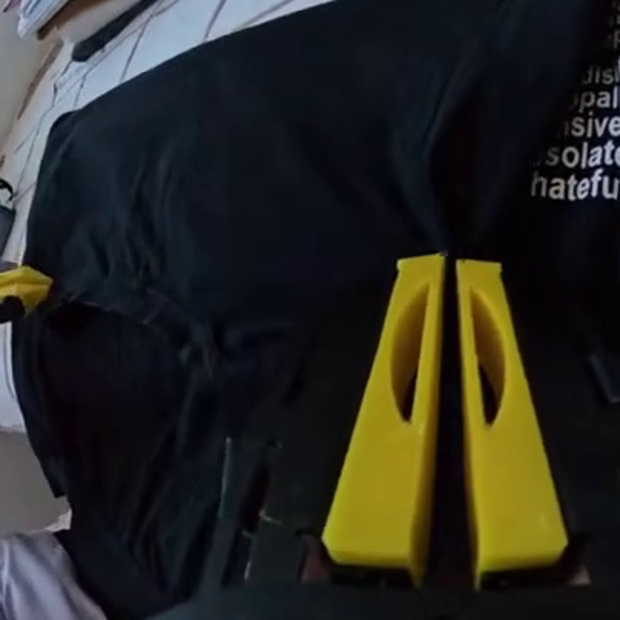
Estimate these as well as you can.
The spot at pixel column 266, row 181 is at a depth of 9.2 inches.
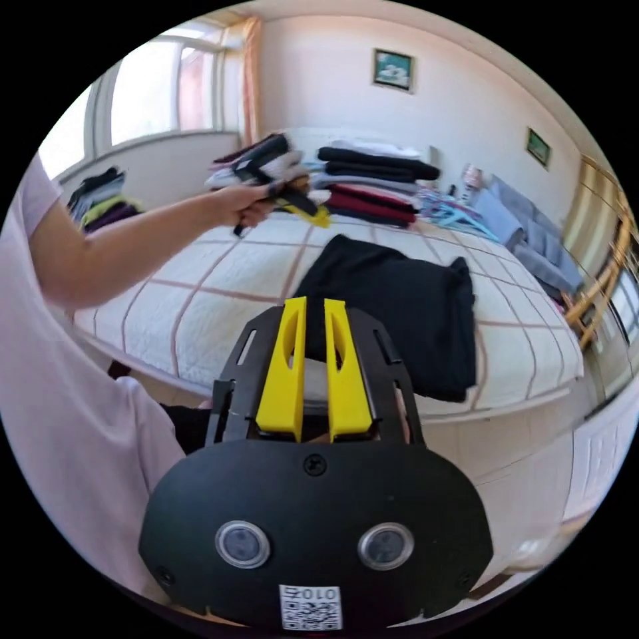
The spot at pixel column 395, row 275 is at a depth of 11.6 inches.
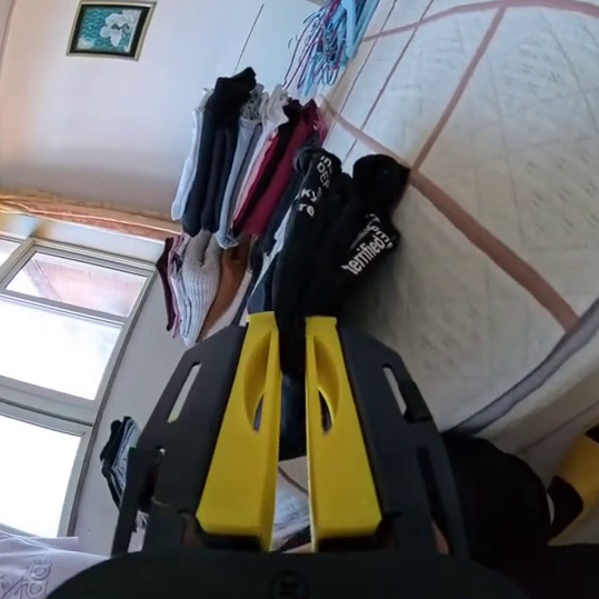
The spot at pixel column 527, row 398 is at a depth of 8.0 inches.
